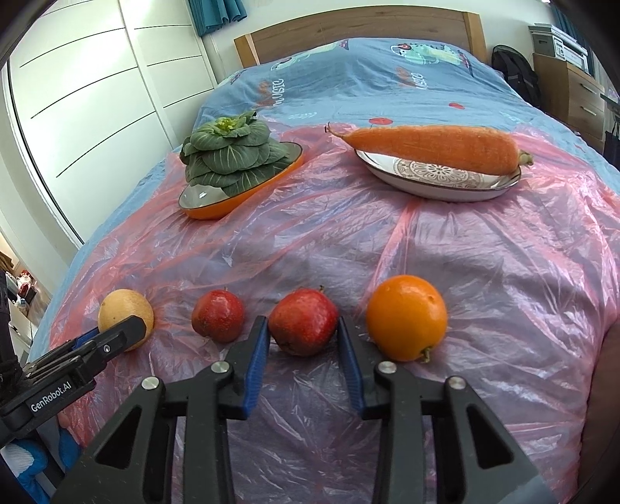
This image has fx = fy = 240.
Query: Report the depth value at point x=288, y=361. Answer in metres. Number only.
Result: 0.116
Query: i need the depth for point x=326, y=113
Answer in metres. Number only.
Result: 0.447
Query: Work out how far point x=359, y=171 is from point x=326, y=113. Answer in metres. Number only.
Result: 0.326
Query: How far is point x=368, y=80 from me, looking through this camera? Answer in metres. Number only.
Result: 0.614
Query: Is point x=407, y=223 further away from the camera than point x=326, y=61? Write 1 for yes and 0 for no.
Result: 0
